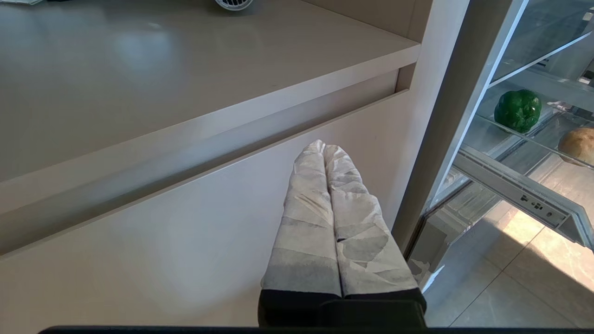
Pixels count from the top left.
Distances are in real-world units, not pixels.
Distance from pixel column 214, row 215 to pixel column 389, row 67? A rough figure will do.
approximately 21 cm
please estimate depth for pixel column 243, row 242
A rough figure will do.
approximately 32 cm
Tell me which of pixel column 573, row 138 and pixel column 389, row 67 is more distant from the lens.
pixel column 573, row 138
How far from the camera would you say pixel column 408, row 99 is? A rough figure will do.
approximately 34 cm
